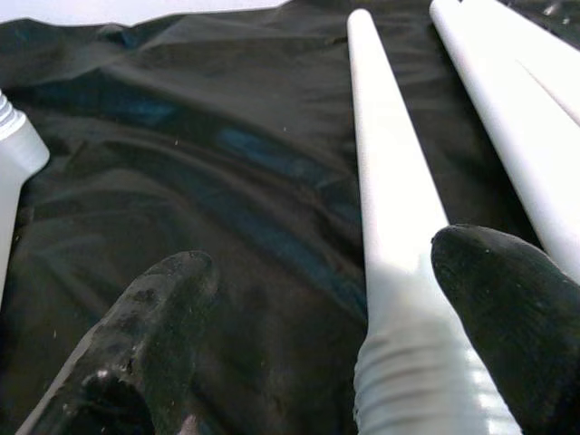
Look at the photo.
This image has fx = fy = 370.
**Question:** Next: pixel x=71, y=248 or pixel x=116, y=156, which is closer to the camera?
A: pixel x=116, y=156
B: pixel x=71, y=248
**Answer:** B

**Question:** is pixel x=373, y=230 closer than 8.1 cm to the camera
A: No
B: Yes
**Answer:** A

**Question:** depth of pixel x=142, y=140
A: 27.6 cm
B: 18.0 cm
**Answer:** A

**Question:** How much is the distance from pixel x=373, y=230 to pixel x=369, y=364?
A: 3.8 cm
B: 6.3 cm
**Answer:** B

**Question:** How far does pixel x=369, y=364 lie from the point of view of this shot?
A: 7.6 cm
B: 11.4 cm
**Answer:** B

